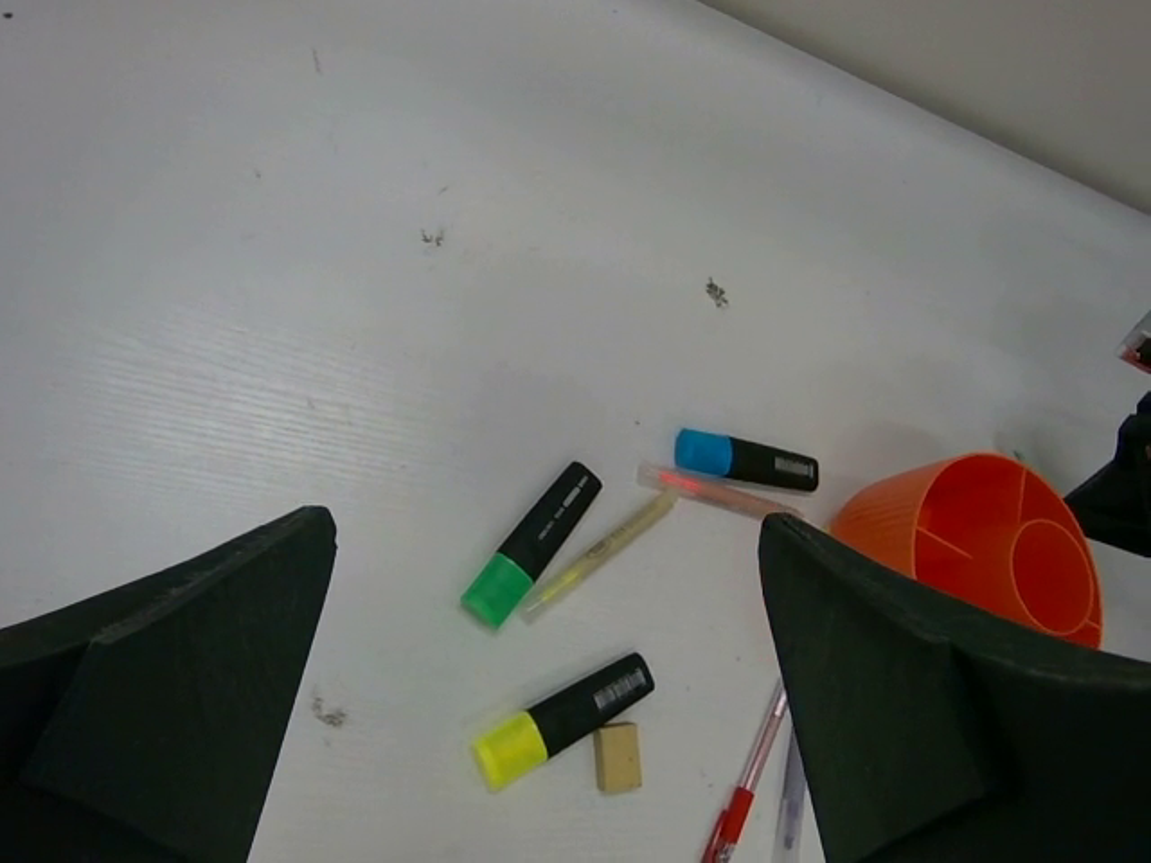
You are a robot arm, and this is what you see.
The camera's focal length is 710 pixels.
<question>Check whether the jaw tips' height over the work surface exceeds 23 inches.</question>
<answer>no</answer>
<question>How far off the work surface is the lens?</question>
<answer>around 15.0 inches</answer>
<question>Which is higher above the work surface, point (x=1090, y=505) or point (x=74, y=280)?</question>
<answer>point (x=1090, y=505)</answer>
